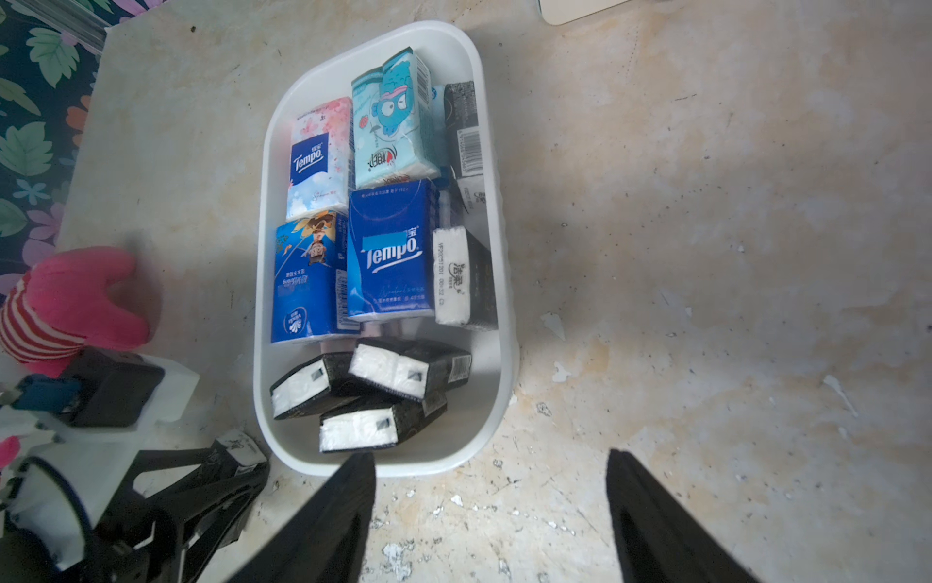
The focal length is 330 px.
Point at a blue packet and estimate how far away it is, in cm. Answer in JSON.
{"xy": [308, 300], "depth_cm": 19.5}
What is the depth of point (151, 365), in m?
0.165
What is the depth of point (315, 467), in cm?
17.4
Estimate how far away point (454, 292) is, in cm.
16.5
